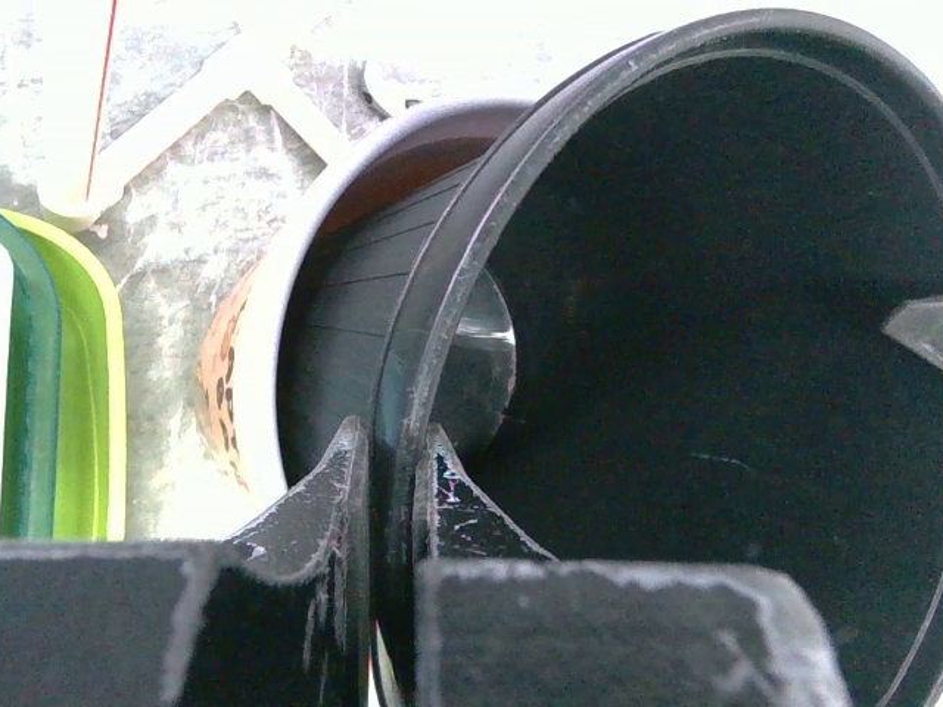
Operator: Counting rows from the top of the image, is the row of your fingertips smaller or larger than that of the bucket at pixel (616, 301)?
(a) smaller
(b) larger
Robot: b
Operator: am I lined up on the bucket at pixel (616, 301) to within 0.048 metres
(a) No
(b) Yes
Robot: a
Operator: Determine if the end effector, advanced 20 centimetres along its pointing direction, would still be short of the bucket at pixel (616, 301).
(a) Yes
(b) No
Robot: b
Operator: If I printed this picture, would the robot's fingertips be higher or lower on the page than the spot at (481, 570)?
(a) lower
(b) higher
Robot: b
